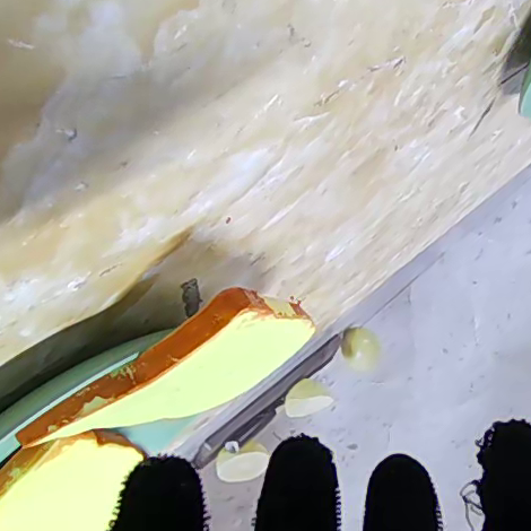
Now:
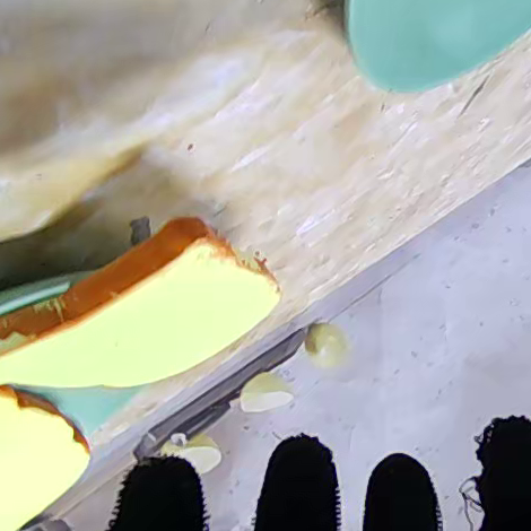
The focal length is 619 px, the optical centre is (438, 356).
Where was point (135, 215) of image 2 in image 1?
[184, 279]
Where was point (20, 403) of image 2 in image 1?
[99, 442]
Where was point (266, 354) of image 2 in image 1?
[305, 361]
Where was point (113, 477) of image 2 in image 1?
hidden
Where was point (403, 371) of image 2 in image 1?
[436, 367]
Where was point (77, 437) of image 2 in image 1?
hidden
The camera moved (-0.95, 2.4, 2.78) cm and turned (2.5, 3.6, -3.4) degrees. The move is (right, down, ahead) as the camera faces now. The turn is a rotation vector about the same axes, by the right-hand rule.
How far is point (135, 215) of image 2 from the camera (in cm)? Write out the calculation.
In image 1: (184, 279)
Lens distortion: small
With the camera's turn undone = (184, 279) rotated by (-2.5, -3.6, 3.4) degrees = (143, 288)
Parallax in y = 288 - 215 = 73 px
Pixels from centre = 288 - 356 = -68 px
Depth = (focal length × move down - pixels from centre × move ahead) / parallax = (619 × 2.4 - (-68) × 2.78) / 73 = (1485.6 - (-189.04)) / 73 = 1674.64 / 73 = 22.9 cm
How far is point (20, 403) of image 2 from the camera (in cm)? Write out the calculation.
In image 1: (99, 442)
Lens distortion: small
With the camera's turn undone = (99, 442) rotated by (-2.5, -3.6, 3.4) degrees = (39, 451)
Parallax in y = 451 - 403 = 48 px
Pixels from centre = 451 - 356 = 95 px
Depth = (focal length × move down - pixels from centre × move ahead) / parallax = (619 × 2.4 - 95 × 2.78) / 48 = (1485.6 - 264.1) / 48 = 1221.5 / 48 = 25.4 cm
